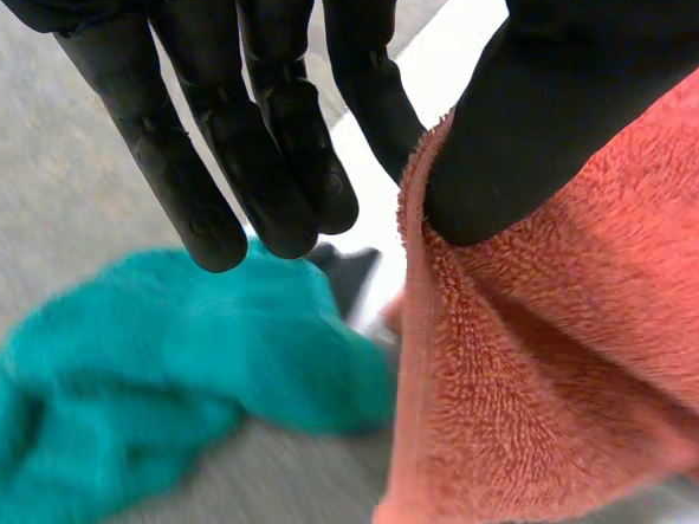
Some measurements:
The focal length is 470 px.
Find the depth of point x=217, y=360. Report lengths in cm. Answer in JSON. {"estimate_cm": 22.0}
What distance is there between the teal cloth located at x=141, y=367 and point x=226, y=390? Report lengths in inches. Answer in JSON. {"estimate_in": 1.7}
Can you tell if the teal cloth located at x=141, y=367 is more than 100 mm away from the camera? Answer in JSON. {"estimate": true}
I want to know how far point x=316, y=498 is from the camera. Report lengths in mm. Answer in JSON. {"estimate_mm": 207}
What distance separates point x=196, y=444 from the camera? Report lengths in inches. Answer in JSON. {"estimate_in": 8.6}
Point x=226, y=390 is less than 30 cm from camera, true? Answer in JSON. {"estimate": true}
